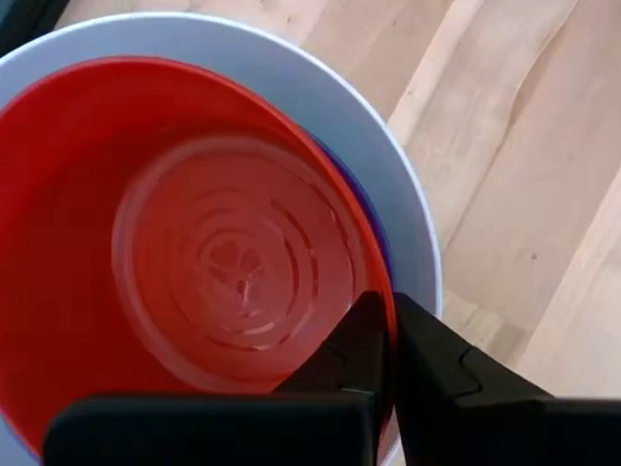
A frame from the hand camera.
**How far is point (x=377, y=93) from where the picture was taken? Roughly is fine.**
18 centimetres

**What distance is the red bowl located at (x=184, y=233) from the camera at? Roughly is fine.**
14 centimetres

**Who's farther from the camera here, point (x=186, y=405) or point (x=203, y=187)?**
point (x=203, y=187)

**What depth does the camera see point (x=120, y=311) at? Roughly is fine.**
14 centimetres

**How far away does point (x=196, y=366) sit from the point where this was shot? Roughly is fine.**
14 centimetres

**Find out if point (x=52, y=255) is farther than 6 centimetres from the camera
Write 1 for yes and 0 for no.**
1

